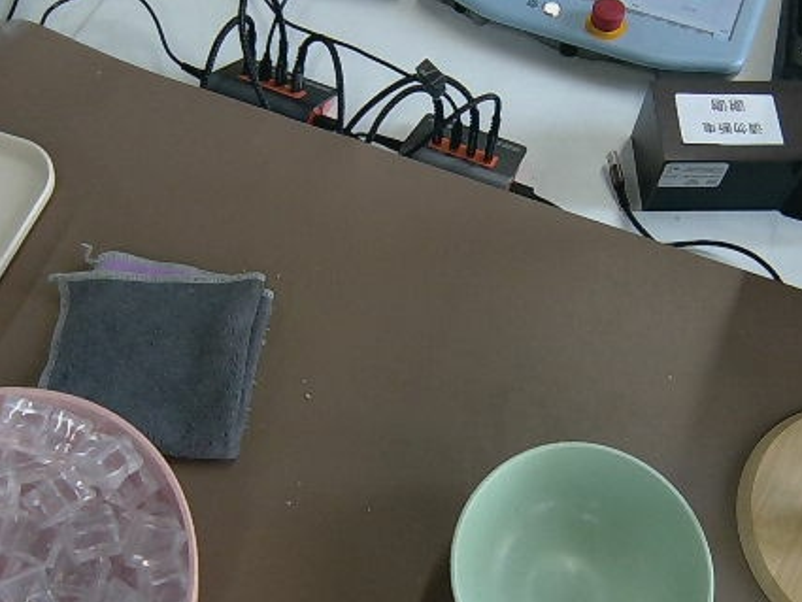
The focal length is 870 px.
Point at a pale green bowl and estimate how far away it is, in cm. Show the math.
Position in the image: (584, 578)
Endpoints: (451, 575), (712, 575)
Apparent size = 712 - 451 = 261 px
Real size ≈ 13.3 cm
Depth = focal length × real size / apparent size = 870 × 13.3 / 261 = 44.3 cm
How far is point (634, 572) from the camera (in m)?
0.478
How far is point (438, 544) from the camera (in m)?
0.503
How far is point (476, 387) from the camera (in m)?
0.545
